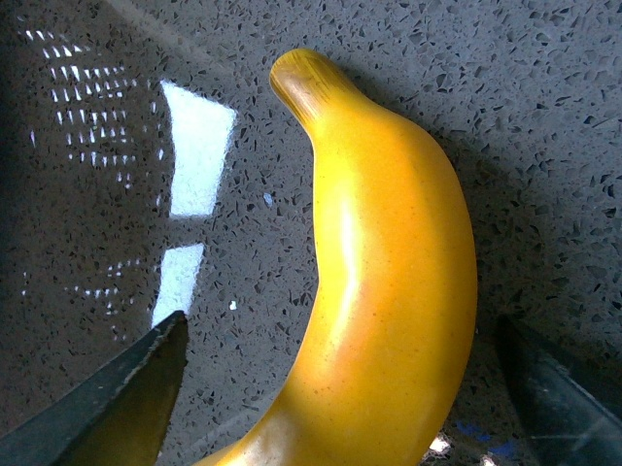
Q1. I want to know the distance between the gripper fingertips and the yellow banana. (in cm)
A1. Roughly 2.6 cm

